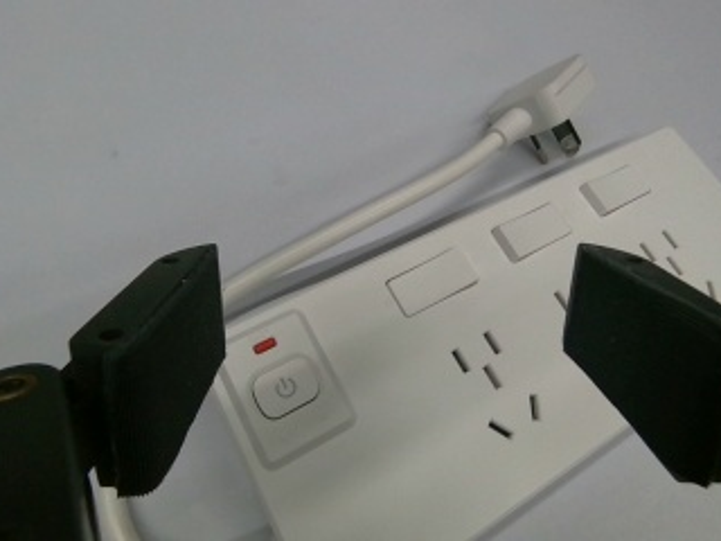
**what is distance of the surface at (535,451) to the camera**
About 14.6 cm from the camera.

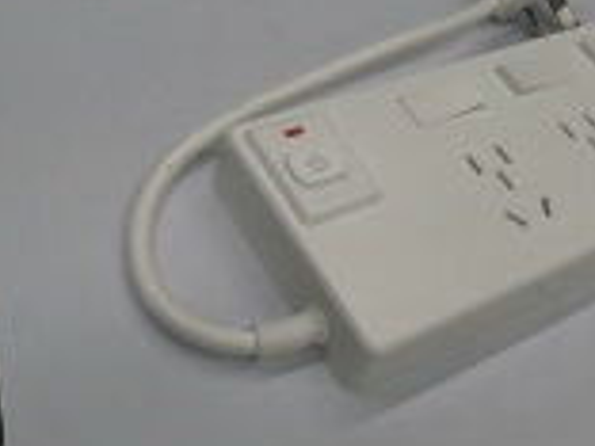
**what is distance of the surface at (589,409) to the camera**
About 25.0 cm from the camera.

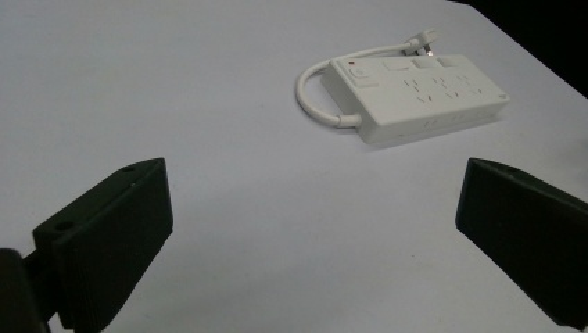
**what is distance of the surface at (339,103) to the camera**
About 28.2 cm from the camera.

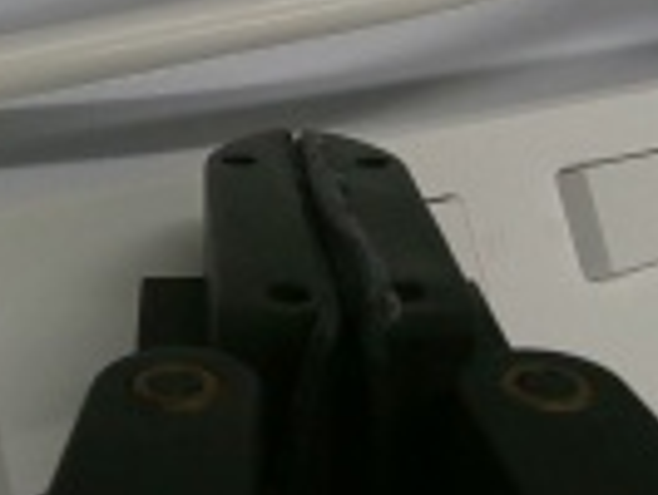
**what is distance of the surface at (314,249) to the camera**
About 8.7 cm from the camera.

